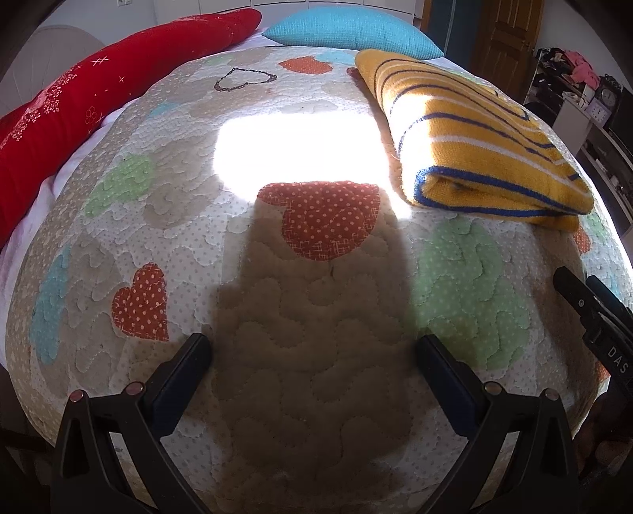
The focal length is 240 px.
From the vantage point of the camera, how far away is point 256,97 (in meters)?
0.25

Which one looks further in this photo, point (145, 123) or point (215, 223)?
point (145, 123)

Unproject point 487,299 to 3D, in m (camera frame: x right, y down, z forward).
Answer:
(0.100, 0.020, 0.113)

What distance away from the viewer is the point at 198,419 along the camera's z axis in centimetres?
8.3

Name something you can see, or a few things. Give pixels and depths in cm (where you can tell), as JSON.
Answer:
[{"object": "turquoise cushion", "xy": [353, 32]}, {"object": "quilted bedspread", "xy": [277, 335], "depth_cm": 10.6}, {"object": "red pillow", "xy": [99, 102]}, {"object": "yellow knit garment", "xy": [480, 138], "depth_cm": 10.4}]

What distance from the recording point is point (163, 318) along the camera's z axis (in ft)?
0.35

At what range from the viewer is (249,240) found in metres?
0.13

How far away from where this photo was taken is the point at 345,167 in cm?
16.6

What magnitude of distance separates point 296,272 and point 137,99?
19.55 inches

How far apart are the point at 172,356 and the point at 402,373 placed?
0.11 metres

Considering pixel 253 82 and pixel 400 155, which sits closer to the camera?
pixel 400 155

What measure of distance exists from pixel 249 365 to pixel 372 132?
0.686ft

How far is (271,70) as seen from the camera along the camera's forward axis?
1.050 feet

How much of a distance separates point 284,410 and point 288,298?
52 millimetres

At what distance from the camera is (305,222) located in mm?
141

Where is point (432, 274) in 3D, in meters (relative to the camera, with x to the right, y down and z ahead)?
(0.064, 0.005, 0.121)

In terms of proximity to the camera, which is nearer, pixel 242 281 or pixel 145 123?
pixel 242 281

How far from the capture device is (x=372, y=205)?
0.15m
